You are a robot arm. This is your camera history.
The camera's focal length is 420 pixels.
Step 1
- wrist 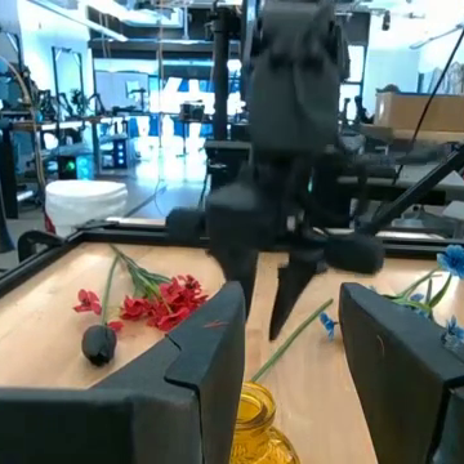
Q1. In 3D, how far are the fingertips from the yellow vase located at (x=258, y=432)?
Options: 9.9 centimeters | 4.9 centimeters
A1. 9.9 centimeters

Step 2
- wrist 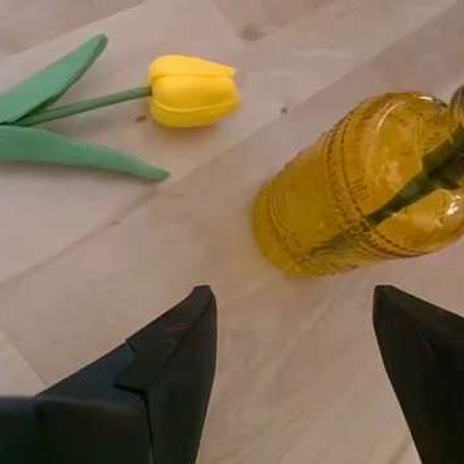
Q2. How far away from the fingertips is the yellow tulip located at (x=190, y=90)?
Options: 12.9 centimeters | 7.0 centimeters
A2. 12.9 centimeters

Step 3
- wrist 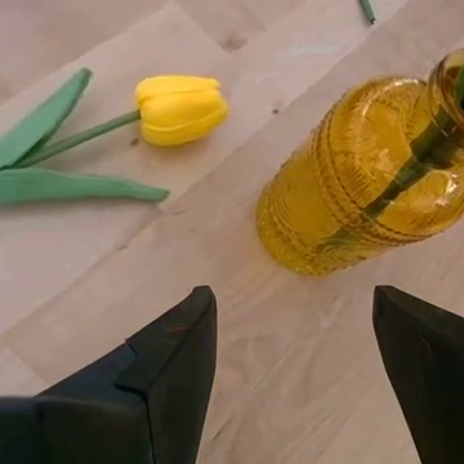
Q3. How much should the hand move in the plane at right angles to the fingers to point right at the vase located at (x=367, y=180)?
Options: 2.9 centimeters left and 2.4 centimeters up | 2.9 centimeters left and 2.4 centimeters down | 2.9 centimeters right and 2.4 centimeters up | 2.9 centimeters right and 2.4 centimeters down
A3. 2.9 centimeters right and 2.4 centimeters up

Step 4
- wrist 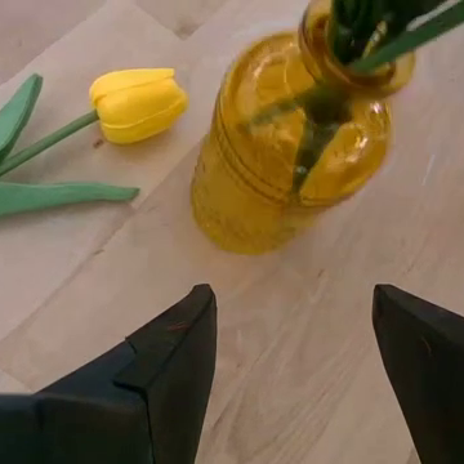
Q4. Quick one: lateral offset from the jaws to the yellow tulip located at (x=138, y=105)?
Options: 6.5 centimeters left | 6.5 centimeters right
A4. 6.5 centimeters left

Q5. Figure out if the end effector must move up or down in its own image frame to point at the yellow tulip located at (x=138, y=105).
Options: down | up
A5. up

